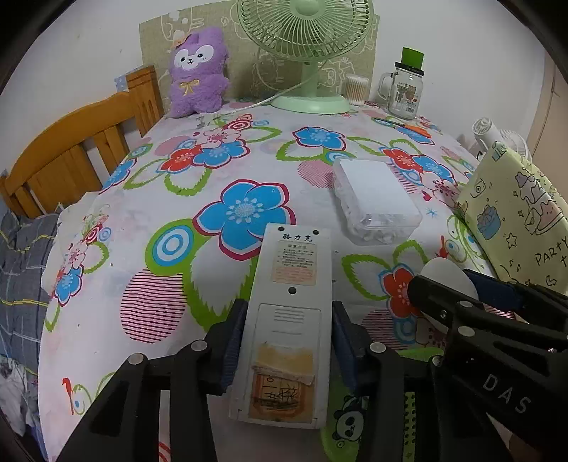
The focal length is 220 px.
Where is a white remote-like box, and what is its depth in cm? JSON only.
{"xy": [280, 384], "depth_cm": 8.2}
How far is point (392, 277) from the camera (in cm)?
14.2
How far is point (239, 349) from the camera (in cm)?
9.3
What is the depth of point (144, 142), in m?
0.30
